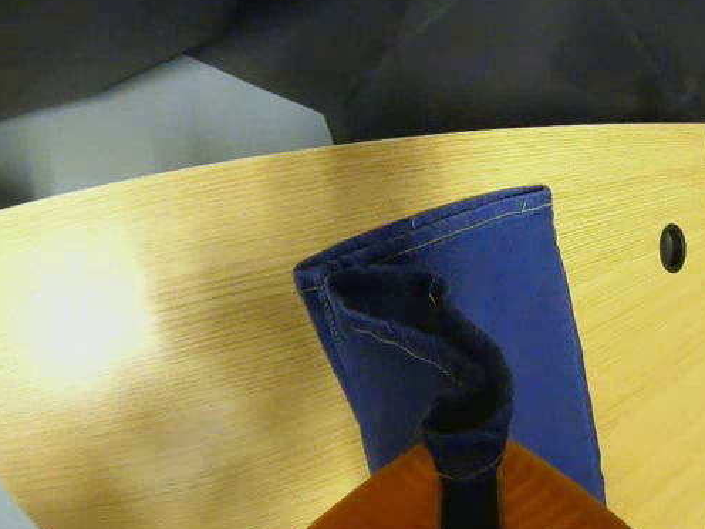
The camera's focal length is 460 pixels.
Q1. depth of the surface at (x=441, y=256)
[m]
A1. 0.269

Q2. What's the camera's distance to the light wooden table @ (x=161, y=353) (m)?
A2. 0.217

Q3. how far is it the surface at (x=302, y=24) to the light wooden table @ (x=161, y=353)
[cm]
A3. 82.1

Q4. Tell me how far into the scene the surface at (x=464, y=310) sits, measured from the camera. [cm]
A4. 27.7

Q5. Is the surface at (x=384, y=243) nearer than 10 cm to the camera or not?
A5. No.

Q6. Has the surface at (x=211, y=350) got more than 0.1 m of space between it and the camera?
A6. Yes.

